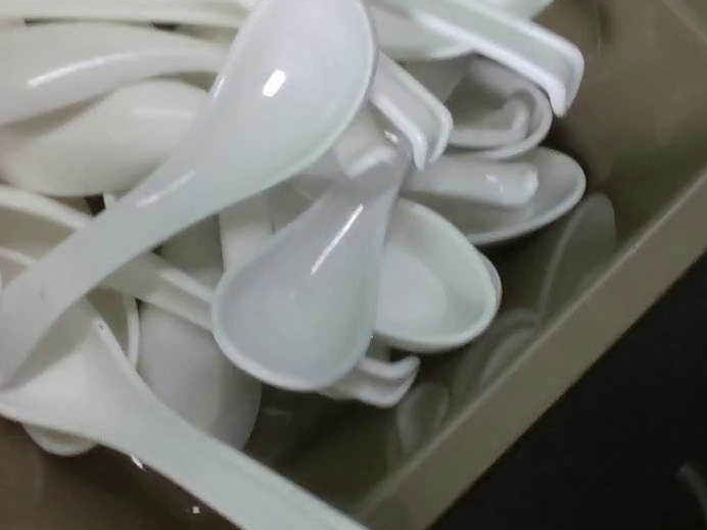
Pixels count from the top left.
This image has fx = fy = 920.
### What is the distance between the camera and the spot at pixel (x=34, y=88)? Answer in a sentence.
The distance from the camera to the spot at pixel (x=34, y=88) comes out to 24.5cm.

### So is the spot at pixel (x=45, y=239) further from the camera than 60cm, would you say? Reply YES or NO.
NO

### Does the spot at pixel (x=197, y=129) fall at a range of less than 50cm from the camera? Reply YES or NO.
YES

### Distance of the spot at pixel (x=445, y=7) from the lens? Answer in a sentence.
From the lens, the spot at pixel (x=445, y=7) is about 23.1cm away.

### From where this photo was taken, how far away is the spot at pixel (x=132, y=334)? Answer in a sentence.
The depth at the spot at pixel (x=132, y=334) is 25.3cm.

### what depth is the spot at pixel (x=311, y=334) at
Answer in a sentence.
The spot at pixel (x=311, y=334) is at a depth of 22.2cm.

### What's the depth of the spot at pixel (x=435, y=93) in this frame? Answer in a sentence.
The distance from the camera to the spot at pixel (x=435, y=93) is 24.2cm.

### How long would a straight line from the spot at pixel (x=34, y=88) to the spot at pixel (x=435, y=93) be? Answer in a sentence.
In the real scene, the spot at pixel (x=34, y=88) and the spot at pixel (x=435, y=93) are separated by 10.3cm, point to point.

